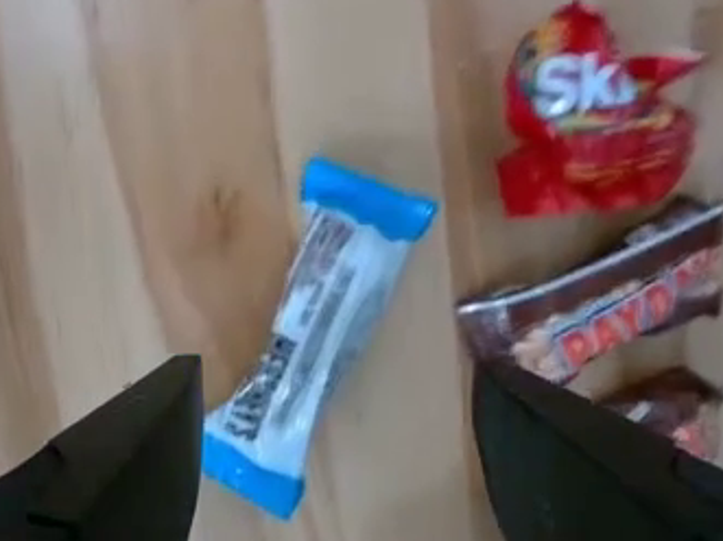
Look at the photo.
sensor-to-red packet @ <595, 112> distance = 18 centimeters
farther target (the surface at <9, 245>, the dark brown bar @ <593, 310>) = the dark brown bar @ <593, 310>
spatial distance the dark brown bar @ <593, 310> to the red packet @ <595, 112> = 6 centimeters
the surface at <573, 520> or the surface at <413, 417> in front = the surface at <573, 520>
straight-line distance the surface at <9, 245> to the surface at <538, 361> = 15 centimeters
